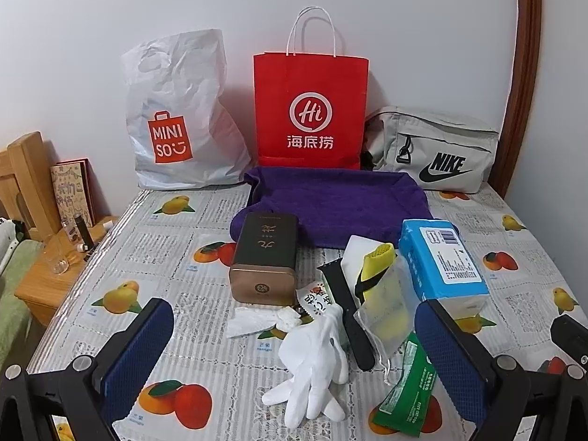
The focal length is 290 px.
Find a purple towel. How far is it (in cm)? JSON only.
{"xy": [337, 205], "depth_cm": 56.2}
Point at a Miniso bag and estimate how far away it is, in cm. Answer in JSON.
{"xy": [186, 139], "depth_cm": 50.0}
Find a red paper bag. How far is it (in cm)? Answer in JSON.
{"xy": [311, 99], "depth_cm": 54.2}
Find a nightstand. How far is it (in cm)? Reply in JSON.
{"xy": [55, 285], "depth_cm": 54.4}
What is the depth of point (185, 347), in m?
0.302
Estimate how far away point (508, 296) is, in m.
0.365
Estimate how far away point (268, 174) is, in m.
0.605
